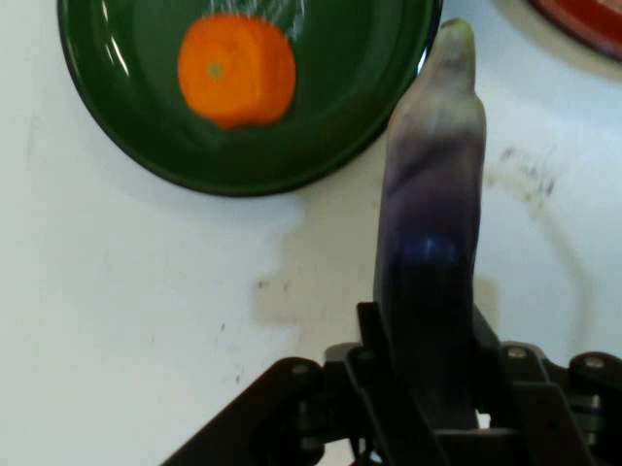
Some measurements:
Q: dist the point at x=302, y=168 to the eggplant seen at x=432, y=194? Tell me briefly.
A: I'd say 0.198 m.
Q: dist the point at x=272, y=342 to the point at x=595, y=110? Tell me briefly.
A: I'd say 0.234 m.
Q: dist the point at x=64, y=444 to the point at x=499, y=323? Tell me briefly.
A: I'd say 0.322 m.
